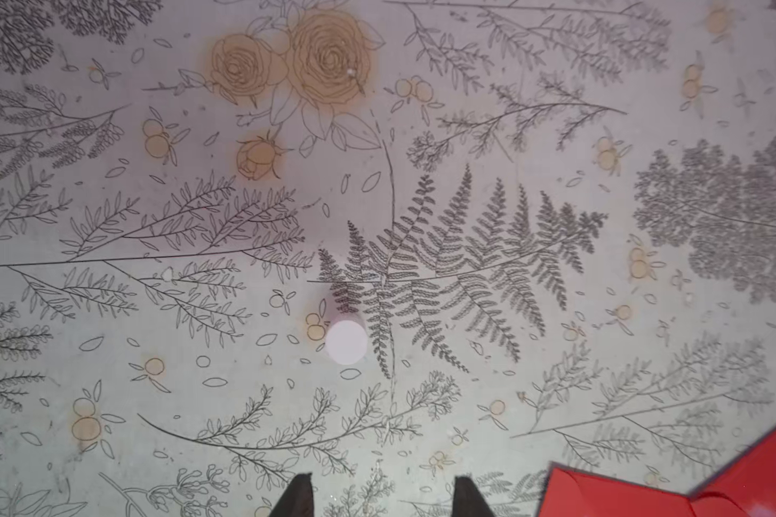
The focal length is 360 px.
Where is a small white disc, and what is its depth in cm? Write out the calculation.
Position in the image: (347, 342)
Opposite edges: (346, 319), (346, 365)
Apparent span = 365 - 319 = 46 px
Real span ≈ 2.0 cm
Distance = focal length × real span / apparent span = 360 × 2.0 / 46 = 15.7 cm
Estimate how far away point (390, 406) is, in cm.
18.7
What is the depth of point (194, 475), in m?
0.178
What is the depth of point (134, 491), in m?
0.174
